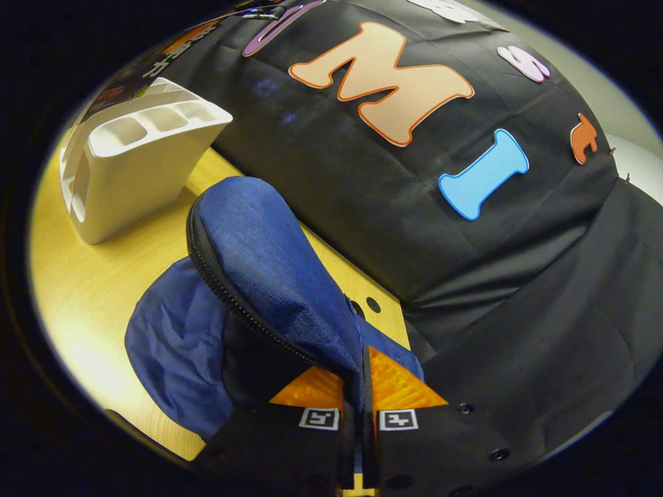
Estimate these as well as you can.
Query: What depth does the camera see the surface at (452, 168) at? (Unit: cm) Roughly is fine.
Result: 46 centimeters.
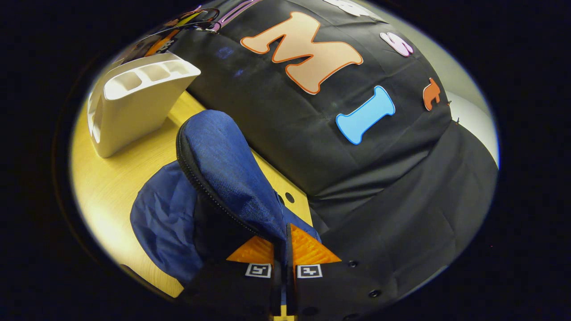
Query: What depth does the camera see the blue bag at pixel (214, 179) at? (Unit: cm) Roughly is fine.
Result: 9 centimeters.
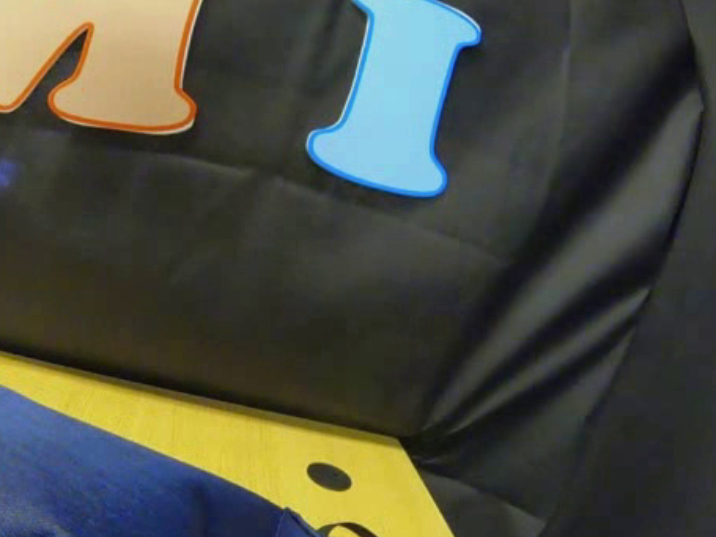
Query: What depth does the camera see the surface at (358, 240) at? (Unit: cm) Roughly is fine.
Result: 58 centimeters.
